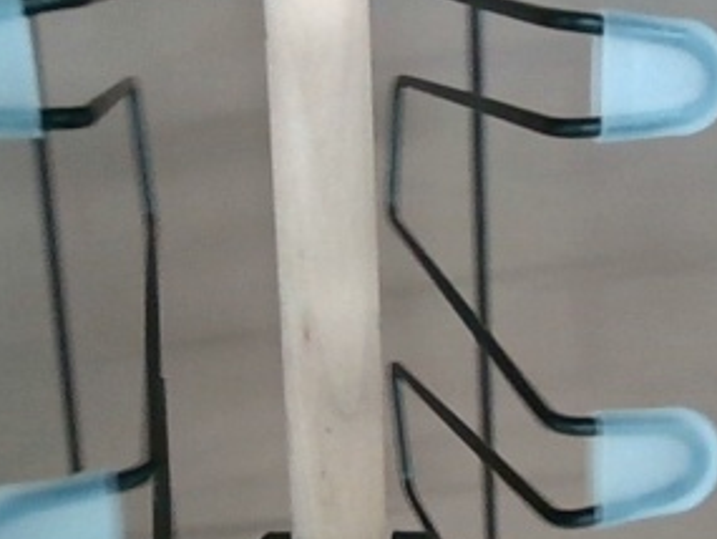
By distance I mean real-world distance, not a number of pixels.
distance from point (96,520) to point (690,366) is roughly 0.32 m
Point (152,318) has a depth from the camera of 0.38 m.
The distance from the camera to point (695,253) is 0.40 m.
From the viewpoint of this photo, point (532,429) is 0.42 m away.
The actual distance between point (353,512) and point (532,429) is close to 0.30 m.
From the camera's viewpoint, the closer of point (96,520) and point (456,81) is point (96,520).
